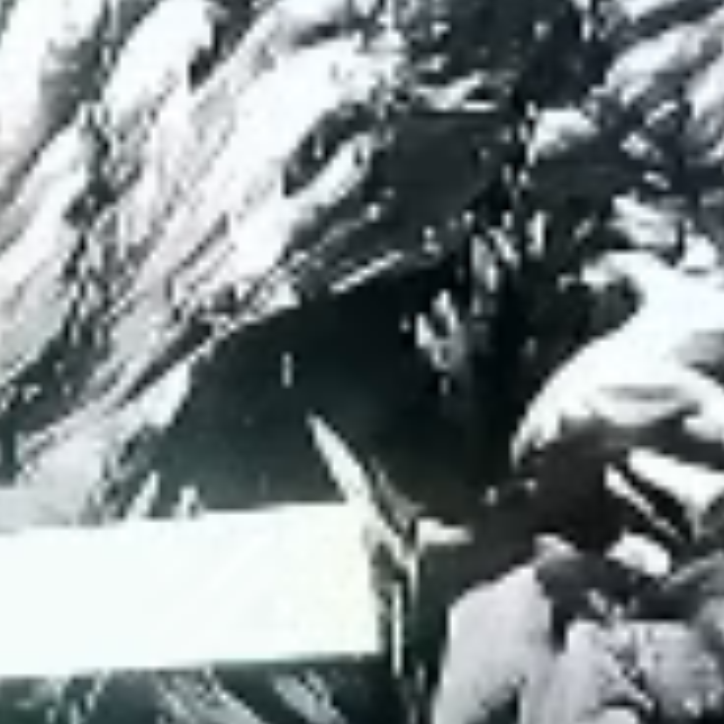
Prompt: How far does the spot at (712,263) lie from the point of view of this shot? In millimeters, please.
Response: 333 mm

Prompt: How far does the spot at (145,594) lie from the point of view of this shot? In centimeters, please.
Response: 36.4 cm

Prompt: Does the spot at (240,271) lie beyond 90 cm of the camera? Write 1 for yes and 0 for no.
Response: 0

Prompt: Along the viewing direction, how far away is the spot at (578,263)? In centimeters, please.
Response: 33.8 cm

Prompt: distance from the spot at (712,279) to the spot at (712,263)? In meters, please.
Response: 0.003 m

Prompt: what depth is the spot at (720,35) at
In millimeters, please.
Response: 329 mm

